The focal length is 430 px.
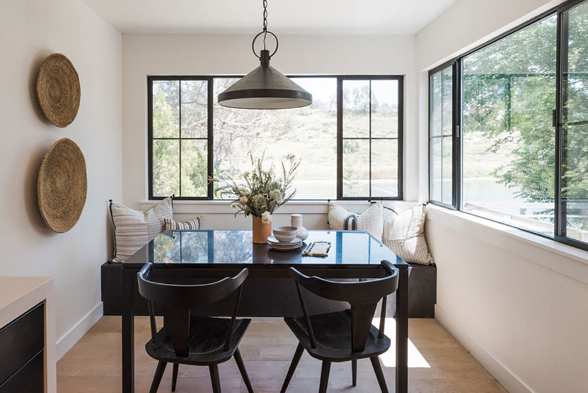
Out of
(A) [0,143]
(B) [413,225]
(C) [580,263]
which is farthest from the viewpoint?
(B) [413,225]

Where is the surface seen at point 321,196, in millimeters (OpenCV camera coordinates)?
(276, -5, 4293)

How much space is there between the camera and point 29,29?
2582 millimetres

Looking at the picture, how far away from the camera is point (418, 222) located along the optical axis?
385 cm

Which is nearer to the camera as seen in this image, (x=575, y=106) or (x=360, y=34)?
(x=575, y=106)

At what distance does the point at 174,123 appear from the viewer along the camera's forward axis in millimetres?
4184

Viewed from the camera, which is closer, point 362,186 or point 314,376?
point 314,376

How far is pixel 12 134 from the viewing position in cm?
242

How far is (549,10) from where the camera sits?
2.29 m

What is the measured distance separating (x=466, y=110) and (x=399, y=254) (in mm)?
1342

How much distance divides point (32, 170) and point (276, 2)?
2048 mm

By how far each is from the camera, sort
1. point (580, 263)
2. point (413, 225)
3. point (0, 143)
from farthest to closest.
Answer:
1. point (413, 225)
2. point (0, 143)
3. point (580, 263)

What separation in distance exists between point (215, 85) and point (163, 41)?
62cm

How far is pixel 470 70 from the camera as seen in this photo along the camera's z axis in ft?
10.7

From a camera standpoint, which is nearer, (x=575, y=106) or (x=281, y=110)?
(x=575, y=106)

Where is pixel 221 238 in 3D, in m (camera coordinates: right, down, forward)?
(-0.48, 0.27, 2.83)

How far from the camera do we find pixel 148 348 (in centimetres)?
198

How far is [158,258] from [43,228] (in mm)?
977

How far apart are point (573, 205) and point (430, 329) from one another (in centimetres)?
171

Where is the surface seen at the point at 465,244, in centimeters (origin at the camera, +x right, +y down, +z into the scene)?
(126, 35, 317)

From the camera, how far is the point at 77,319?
325cm

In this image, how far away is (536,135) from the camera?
2453mm

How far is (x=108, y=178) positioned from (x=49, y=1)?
148 centimetres
